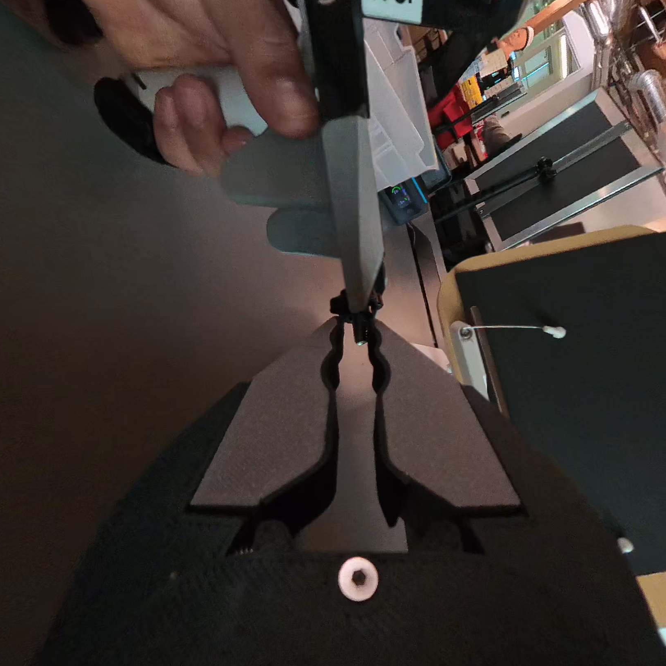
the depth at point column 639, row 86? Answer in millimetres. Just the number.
4505

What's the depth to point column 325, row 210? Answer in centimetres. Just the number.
12.8

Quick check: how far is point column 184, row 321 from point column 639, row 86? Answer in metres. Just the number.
7.017

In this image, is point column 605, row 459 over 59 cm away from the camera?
No

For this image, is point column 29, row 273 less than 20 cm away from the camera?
Yes

